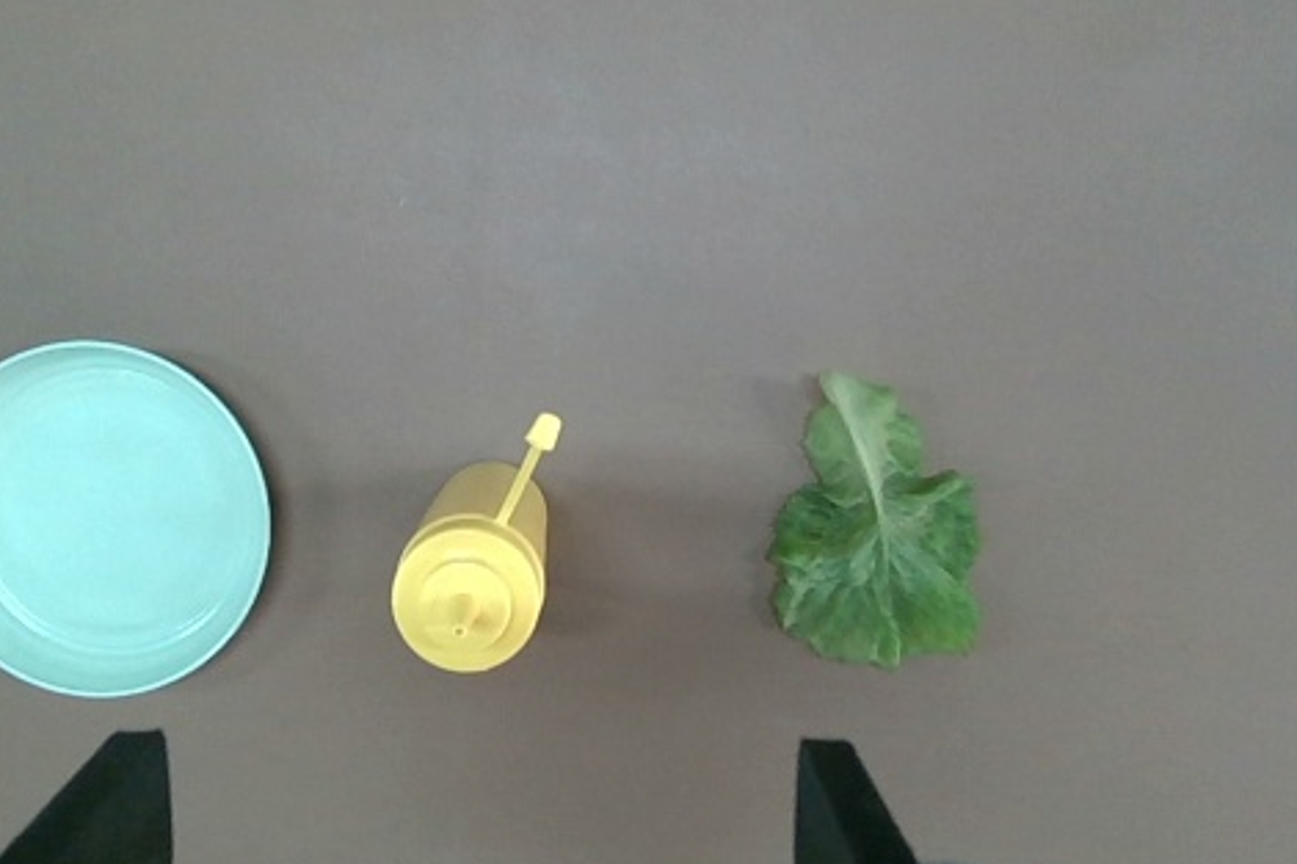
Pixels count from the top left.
If the yellow squeeze bottle seen at (467, 592) and the lettuce leaf were accidentally swapped, on which side of the lettuce leaf would the yellow squeeze bottle seen at (467, 592) then be, left or right?
right
In a photo editor, should I drag the yellow squeeze bottle seen at (467, 592) right or left to bring it horizontally closer to the lettuce leaf?
right
